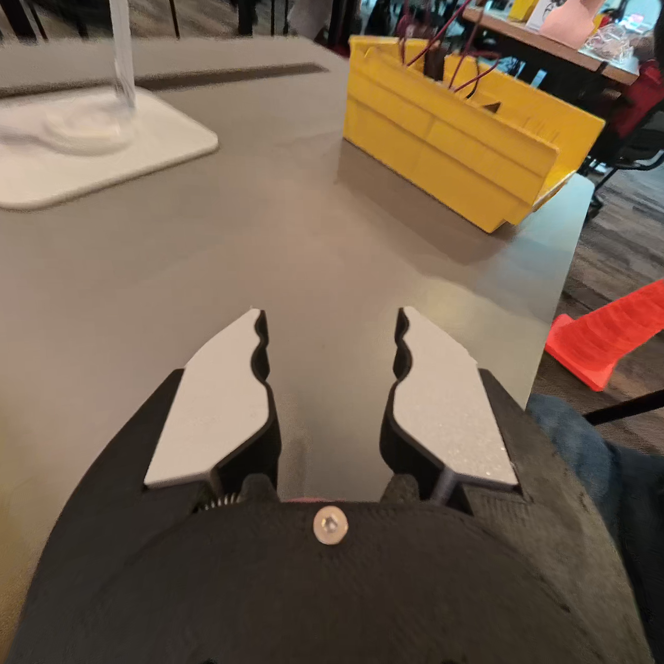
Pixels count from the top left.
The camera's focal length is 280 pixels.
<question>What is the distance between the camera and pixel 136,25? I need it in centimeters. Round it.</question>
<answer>247 cm, roughly.</answer>
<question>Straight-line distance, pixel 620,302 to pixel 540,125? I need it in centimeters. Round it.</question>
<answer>About 105 cm apart.</answer>
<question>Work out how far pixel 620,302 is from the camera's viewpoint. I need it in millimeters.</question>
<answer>It's roughly 1063 mm from the lens.</answer>
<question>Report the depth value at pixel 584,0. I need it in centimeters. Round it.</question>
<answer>Roughly 106 cm from the viewpoint.</answer>
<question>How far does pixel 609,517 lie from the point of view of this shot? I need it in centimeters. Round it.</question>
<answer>Close to 20 cm.</answer>
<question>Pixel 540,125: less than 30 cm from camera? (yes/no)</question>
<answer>no</answer>
